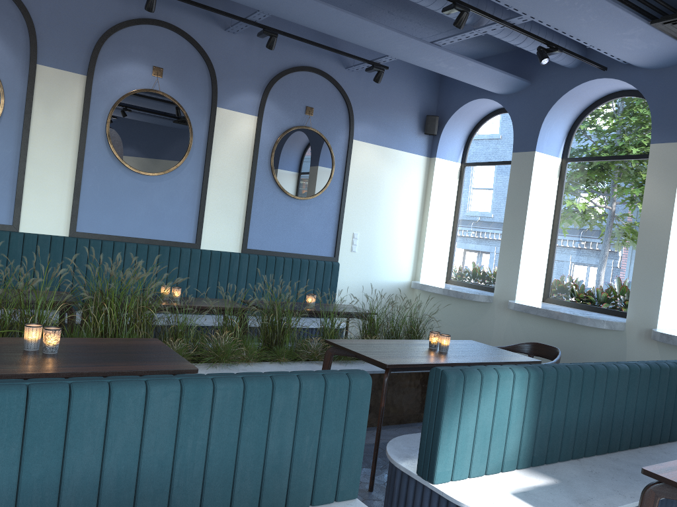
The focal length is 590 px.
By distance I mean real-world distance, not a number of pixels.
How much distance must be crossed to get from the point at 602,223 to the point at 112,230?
510cm

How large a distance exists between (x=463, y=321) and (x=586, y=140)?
252cm

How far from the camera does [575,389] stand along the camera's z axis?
304 centimetres

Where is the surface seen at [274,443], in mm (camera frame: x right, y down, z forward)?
(-228, 673, 2075)

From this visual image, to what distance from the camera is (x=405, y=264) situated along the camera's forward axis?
25.9ft

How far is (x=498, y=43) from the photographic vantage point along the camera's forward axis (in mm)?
6736

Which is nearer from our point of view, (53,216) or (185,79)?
(53,216)

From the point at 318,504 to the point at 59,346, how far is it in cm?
157

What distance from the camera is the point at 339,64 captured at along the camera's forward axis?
703 centimetres

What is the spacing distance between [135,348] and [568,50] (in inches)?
186

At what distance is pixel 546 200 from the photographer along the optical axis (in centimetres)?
671

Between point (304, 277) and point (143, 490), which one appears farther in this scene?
point (304, 277)

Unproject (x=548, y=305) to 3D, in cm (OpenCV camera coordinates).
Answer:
(231, 57, 645)

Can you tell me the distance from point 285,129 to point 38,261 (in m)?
2.94

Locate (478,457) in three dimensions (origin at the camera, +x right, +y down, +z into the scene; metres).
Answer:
(0.64, 0.93, 2.67)

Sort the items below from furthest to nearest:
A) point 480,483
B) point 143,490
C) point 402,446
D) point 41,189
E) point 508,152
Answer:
1. point 508,152
2. point 41,189
3. point 402,446
4. point 480,483
5. point 143,490

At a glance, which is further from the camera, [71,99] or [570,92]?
[570,92]

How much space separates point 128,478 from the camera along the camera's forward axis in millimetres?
1803

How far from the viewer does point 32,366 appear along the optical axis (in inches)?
99.0

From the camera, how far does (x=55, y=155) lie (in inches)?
214

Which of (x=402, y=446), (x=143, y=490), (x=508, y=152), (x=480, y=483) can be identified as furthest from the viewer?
(x=508, y=152)

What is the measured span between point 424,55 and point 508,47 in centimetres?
149

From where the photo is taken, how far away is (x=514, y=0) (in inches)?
173
